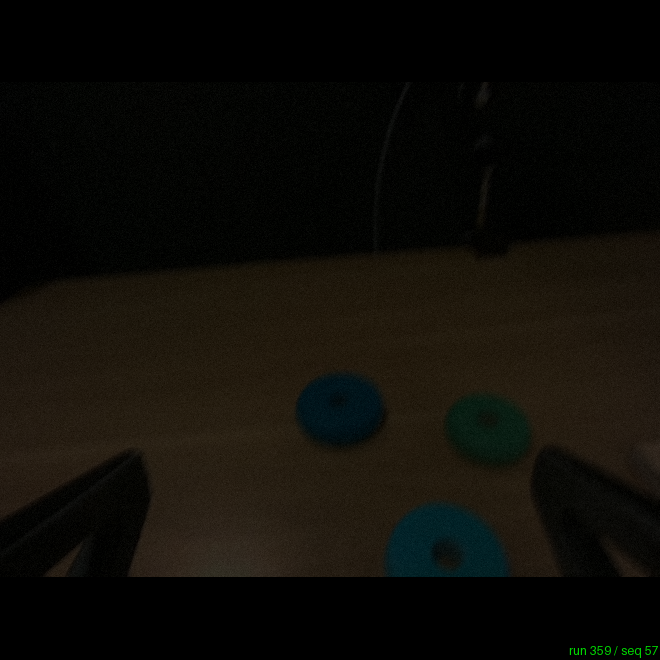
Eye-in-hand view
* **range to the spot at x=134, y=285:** 56 cm
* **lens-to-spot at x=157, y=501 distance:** 26 cm
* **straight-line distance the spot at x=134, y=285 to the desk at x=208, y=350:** 23 cm
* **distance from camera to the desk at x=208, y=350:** 41 cm
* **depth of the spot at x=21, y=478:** 28 cm
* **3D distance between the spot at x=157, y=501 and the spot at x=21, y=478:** 11 cm
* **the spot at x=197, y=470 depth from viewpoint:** 28 cm
